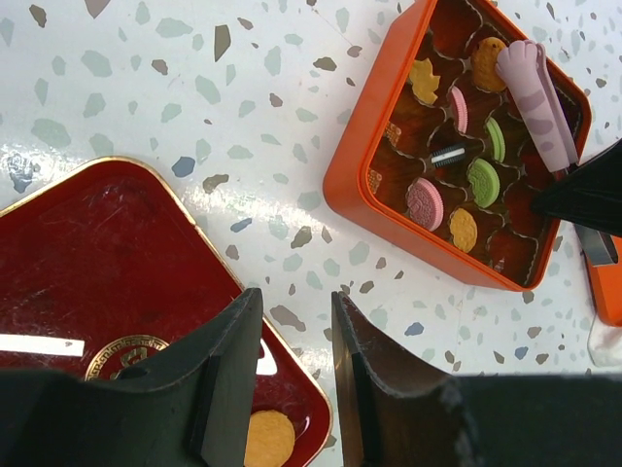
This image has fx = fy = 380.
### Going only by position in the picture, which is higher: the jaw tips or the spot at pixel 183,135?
The spot at pixel 183,135.

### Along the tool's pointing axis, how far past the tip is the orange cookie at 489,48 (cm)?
21.2 centimeters.

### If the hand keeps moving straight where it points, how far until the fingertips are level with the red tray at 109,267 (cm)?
5.9 centimeters.

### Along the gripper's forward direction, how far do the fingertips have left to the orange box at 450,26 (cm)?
22.8 centimeters.

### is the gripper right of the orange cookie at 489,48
No.

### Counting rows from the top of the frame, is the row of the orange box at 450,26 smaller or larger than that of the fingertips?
Smaller.

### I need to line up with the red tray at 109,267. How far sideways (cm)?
Left by 11.8 centimeters.

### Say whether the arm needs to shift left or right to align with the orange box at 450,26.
Right.

